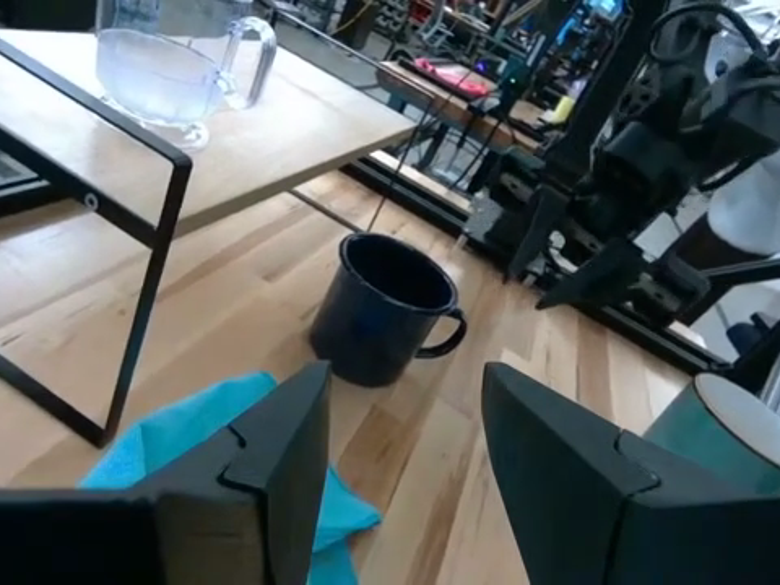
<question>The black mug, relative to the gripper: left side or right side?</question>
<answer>To line up with the black mug, the gripper must shift left.</answer>
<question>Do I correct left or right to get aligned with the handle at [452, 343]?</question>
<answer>The handle at [452, 343] lies to the gripper's right.</answer>
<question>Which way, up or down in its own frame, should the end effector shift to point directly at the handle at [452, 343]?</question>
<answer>For pointing at the handle at [452, 343], the required vertical shift in the gripper frame is down.</answer>
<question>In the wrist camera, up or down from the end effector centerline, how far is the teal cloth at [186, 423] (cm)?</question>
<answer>Aligning the fingers with the teal cloth, as seen in the wrist camera, takes a vertical move of 12.0 centimeters down.</answer>
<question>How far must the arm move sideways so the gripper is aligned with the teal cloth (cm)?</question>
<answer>The left-right offset of the teal cloth with respect to the end effector is 11.8 centimeters to the left.</answer>
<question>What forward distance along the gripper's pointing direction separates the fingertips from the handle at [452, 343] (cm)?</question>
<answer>Ignoring sideways offset, the handle at [452, 343] is ahead of the fingertips along the tool axis by 32.9 centimeters.</answer>
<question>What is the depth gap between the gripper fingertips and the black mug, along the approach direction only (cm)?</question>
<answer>Only counting the approach direction, the black mug is forward of the fingertip plane by 26.7 centimeters.</answer>
